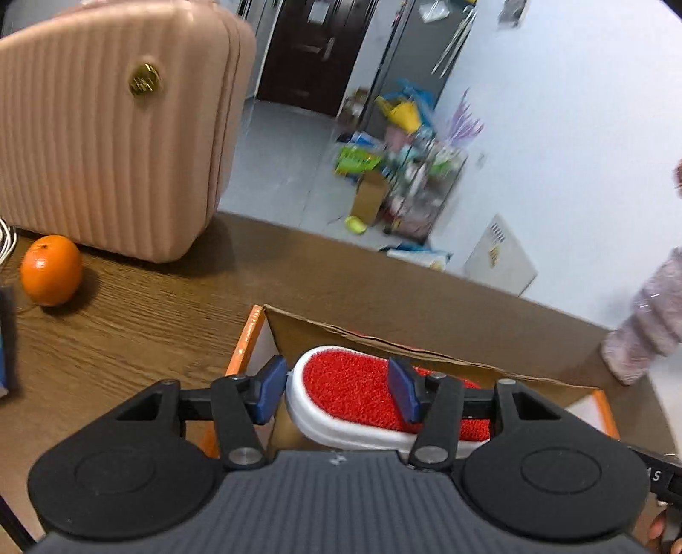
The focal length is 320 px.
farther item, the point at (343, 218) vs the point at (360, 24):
point at (360, 24)
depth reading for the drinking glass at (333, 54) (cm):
Not in the image.
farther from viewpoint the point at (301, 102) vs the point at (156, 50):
point at (301, 102)
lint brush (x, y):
(362, 394)
